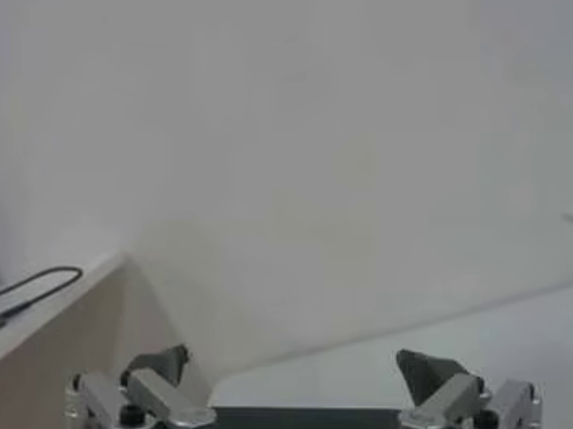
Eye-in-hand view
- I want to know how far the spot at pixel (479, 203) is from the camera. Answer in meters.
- roughly 0.644 m
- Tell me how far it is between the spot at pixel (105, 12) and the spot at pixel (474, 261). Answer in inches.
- roughly 21.6 in
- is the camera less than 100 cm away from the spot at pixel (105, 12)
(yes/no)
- yes
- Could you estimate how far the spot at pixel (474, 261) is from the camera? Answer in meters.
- roughly 0.654 m
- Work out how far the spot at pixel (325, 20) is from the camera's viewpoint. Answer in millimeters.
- roughly 637 mm
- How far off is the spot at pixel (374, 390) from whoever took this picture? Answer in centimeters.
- roughly 55.9 cm
